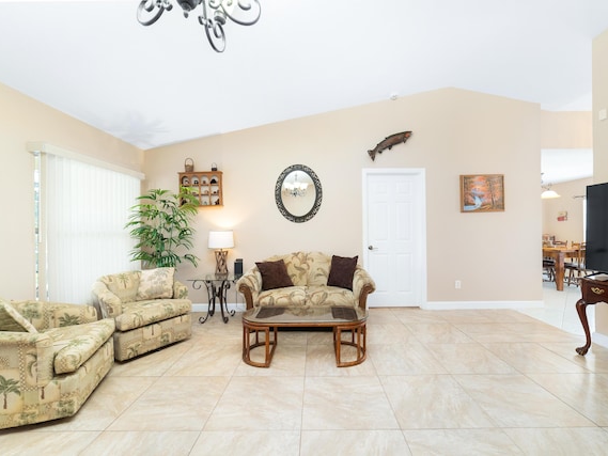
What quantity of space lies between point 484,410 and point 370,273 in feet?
8.57

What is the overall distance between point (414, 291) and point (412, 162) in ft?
6.39

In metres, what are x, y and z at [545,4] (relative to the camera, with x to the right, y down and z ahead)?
(2.18, -2.01, 2.54)

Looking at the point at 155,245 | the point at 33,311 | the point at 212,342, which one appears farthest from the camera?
the point at 155,245

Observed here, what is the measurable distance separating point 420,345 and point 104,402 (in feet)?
9.04

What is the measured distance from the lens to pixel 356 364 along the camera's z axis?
2596 millimetres

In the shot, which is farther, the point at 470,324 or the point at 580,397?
the point at 470,324

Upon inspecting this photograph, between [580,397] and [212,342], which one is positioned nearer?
[580,397]

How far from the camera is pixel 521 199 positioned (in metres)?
4.20

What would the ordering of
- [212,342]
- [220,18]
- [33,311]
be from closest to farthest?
1. [220,18]
2. [33,311]
3. [212,342]

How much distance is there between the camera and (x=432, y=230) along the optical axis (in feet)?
14.1

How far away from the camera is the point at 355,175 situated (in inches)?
172

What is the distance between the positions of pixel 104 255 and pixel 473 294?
198 inches

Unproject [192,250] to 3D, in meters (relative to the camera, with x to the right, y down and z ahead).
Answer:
(-1.66, 0.34, 4.53)

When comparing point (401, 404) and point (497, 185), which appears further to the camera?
point (497, 185)

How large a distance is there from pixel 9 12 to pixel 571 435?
4.43m

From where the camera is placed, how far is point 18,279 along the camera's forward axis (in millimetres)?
2801

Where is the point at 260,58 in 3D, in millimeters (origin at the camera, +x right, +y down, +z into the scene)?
(-421, -1668, 2913)

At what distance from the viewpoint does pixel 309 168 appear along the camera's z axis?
4408 mm

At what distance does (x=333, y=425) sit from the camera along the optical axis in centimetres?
182

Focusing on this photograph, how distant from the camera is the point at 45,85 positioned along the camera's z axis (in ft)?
9.22

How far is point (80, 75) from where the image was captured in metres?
2.75

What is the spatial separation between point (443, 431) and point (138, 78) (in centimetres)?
379
